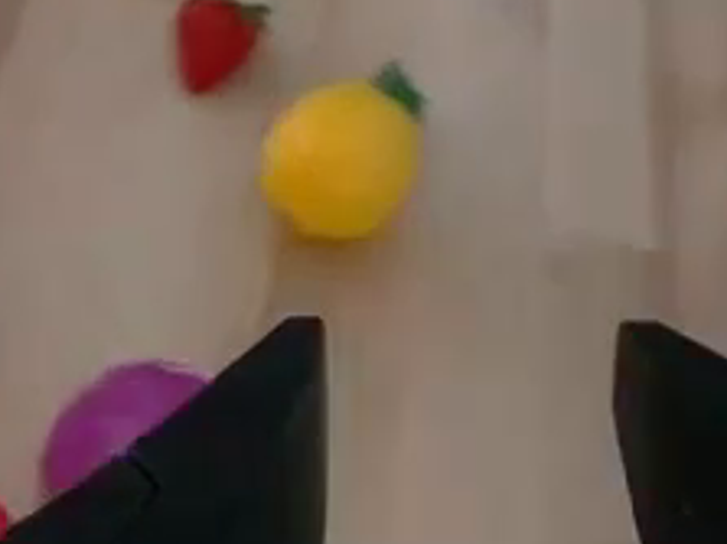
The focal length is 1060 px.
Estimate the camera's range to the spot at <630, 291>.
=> Roughly 14.6 in from the viewpoint.
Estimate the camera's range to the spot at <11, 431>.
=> Roughly 12.3 in from the viewpoint.
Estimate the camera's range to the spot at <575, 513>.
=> Roughly 12.9 in from the viewpoint.
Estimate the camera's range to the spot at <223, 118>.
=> Roughly 15.1 in from the viewpoint.
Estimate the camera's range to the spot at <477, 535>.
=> Roughly 12.5 in from the viewpoint.
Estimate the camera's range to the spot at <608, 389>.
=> Roughly 13.8 in from the viewpoint.
